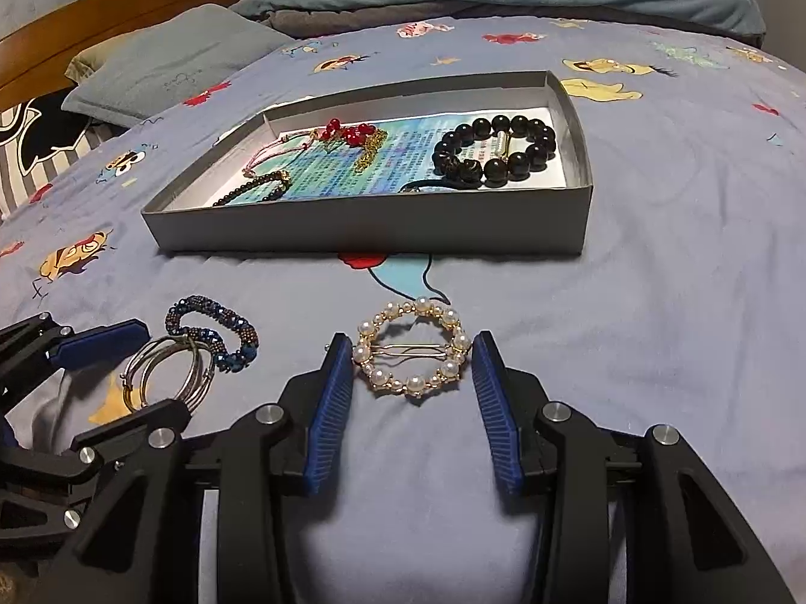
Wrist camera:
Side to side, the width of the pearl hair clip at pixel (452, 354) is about 39 mm.
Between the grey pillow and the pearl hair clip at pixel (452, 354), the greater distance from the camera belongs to the grey pillow.
